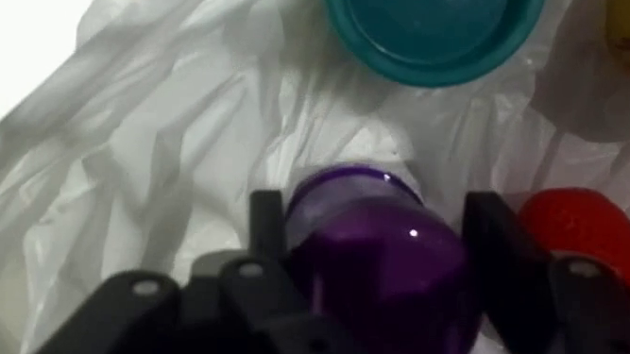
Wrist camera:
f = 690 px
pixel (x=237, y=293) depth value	11.9 cm
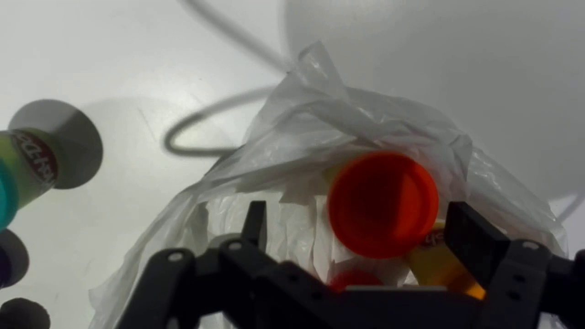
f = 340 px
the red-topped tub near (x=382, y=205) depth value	16.0 cm
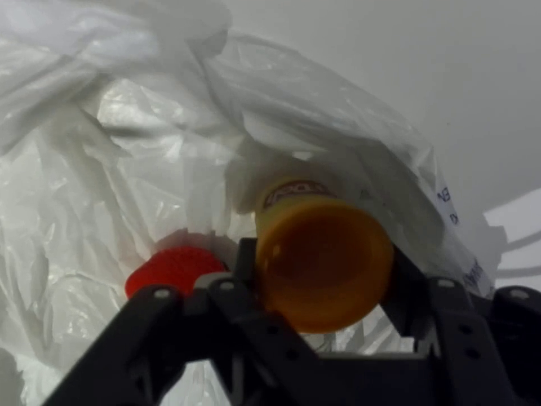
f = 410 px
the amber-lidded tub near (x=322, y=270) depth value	15.0 cm
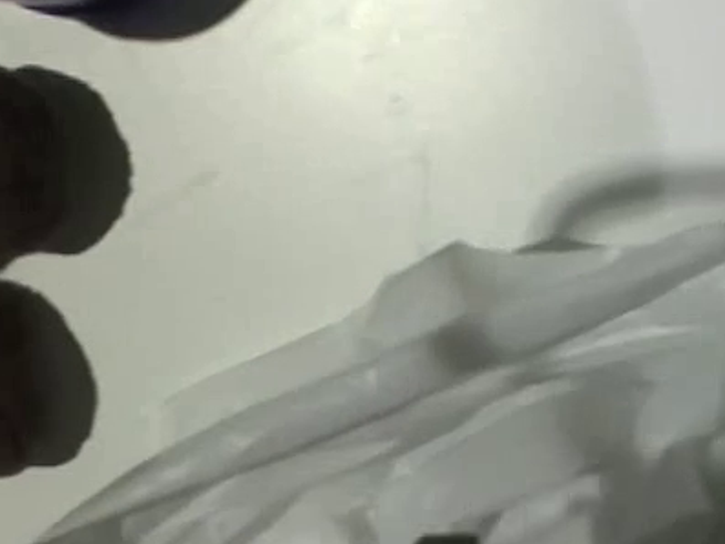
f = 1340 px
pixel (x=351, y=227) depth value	23.9 cm
